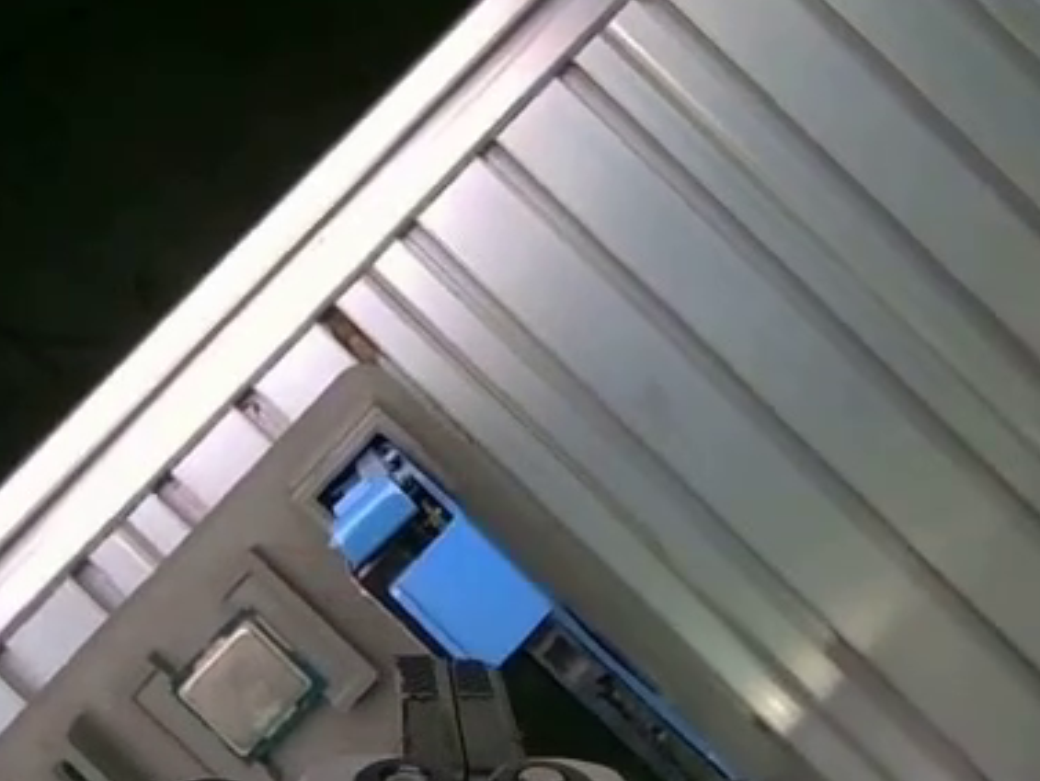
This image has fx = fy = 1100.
Prompt: For my lab report, what is the width of the silver processor chip?
Response: 3 cm

Prompt: Depth to the silver processor chip, please.
Response: 34 cm

